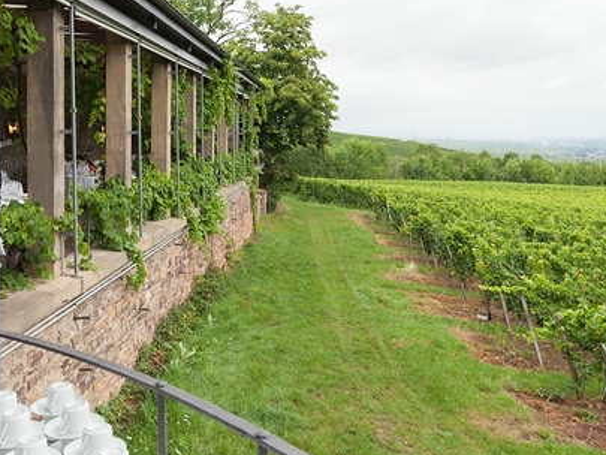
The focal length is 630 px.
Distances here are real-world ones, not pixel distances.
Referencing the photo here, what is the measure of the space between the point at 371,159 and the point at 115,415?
44.3m

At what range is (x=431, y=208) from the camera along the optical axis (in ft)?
58.2

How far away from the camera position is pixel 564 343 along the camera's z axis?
8.08 metres

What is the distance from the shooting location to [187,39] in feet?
32.4

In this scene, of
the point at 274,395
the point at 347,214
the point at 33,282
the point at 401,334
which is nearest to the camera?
the point at 33,282

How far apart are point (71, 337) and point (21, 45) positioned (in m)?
2.69

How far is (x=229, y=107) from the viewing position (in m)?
14.2

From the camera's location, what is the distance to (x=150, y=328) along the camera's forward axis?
25.7 ft

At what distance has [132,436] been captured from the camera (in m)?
5.35

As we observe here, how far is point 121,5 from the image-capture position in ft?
22.4

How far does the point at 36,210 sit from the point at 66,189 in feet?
3.65

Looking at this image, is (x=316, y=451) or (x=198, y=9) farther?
(x=198, y=9)

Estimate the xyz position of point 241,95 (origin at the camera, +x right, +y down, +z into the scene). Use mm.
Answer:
(-1841, -3885, 18009)

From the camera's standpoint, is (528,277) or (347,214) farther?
(347,214)

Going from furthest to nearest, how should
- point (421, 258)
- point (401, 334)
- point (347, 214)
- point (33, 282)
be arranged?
point (347, 214) > point (421, 258) > point (401, 334) > point (33, 282)

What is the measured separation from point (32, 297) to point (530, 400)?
575cm

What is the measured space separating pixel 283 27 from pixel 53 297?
74.6 ft

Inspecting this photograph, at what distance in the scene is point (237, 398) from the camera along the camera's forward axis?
6.61 meters

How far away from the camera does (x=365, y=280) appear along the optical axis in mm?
13419

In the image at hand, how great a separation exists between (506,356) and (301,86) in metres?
16.9

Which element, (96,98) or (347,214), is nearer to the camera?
(96,98)

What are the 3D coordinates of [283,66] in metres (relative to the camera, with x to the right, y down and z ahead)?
(-0.89, -6.69, 25.64)

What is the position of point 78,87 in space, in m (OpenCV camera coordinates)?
(-3.86, -2.40, 10.25)
